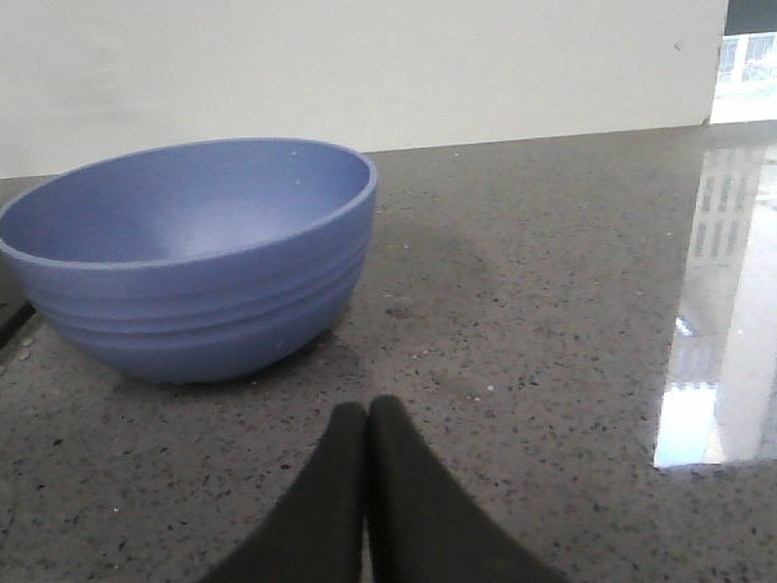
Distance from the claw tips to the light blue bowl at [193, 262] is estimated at 9.7 cm.
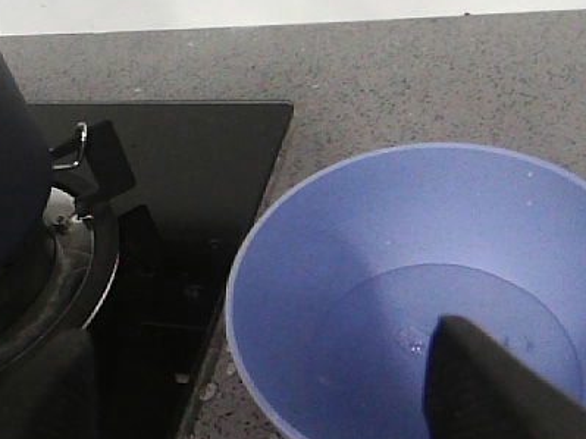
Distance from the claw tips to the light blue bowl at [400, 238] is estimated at 21.1 cm.
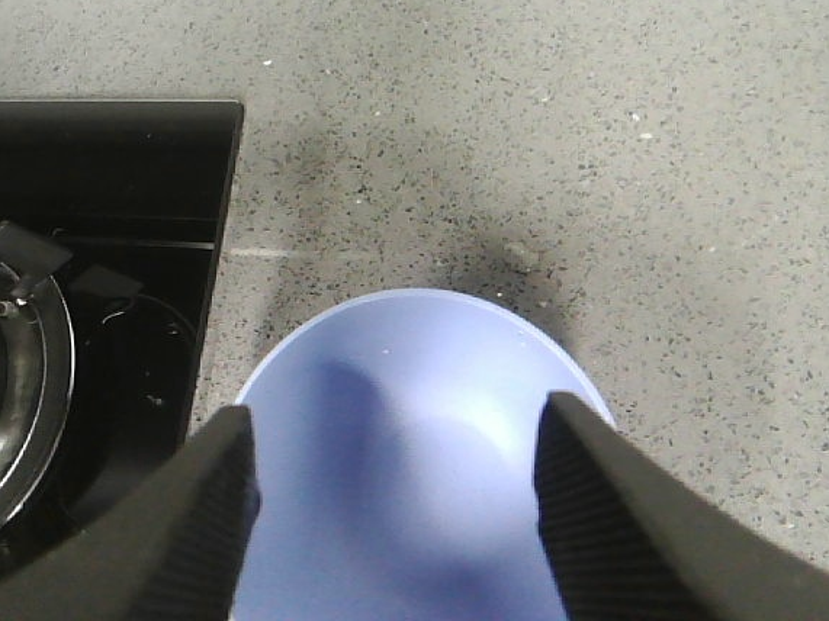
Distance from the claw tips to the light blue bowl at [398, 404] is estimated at 19.6 cm.
